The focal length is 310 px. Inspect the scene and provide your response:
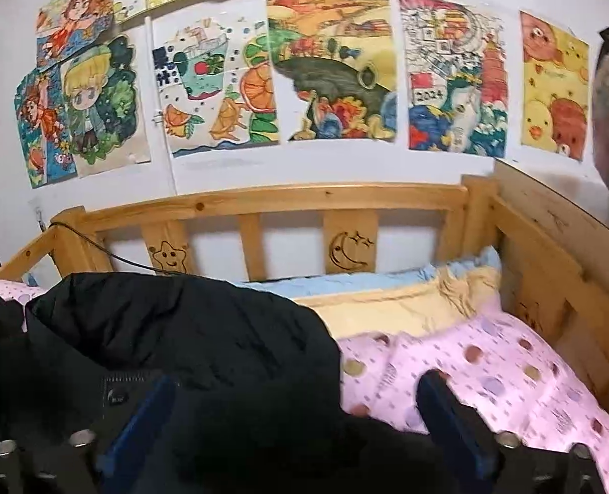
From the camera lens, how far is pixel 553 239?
383mm

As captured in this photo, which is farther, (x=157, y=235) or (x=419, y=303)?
(x=157, y=235)

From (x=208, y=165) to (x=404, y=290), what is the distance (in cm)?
49.2

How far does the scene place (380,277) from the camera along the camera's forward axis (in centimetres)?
63.8

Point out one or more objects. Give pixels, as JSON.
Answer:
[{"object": "side rail", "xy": [592, 276]}]

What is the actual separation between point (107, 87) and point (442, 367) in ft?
2.73

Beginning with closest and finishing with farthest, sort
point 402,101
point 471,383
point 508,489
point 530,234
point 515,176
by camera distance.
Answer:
point 508,489 → point 471,383 → point 530,234 → point 515,176 → point 402,101

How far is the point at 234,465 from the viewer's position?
0.13m

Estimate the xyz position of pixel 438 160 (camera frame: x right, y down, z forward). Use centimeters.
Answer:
(29.3, -19.7, 62.7)

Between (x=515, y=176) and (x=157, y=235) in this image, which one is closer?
(x=515, y=176)

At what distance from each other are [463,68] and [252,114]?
1.529 ft

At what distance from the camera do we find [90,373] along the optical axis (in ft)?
0.46

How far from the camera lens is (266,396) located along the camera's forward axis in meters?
0.14

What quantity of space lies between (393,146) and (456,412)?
2.048 feet

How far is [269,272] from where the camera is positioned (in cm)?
73.9

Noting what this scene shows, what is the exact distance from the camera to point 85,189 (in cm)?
68.2

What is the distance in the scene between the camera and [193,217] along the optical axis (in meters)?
0.65

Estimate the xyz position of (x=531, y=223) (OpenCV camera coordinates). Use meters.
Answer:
(0.394, -0.054, 0.437)
